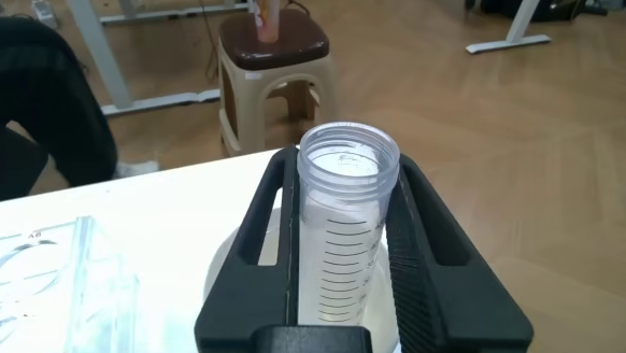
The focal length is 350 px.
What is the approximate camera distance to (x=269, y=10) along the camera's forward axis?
888 mm

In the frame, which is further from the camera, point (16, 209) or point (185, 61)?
point (185, 61)

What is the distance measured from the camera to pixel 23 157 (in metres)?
0.73

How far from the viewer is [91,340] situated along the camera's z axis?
0.15m

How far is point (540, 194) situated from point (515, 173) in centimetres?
10.9

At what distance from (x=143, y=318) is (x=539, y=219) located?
127.5 cm

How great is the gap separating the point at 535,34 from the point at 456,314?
2.52 m

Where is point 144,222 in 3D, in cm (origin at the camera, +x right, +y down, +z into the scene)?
(-12.3, 3.4, 25.5)

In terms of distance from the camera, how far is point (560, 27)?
84.71 inches

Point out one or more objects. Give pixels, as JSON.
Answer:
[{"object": "empty clear graduated tube", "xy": [343, 226]}]

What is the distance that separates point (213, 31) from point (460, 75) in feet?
4.52

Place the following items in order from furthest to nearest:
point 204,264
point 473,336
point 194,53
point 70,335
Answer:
point 194,53
point 204,264
point 70,335
point 473,336

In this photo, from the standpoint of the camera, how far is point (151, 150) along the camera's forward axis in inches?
52.25

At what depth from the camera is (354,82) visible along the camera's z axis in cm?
166.7

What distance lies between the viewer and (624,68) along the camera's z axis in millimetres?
1824

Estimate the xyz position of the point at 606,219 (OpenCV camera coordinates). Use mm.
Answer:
(988, 143, 1162)

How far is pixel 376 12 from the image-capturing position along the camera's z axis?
2.23 metres

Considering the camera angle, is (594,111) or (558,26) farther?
(558,26)
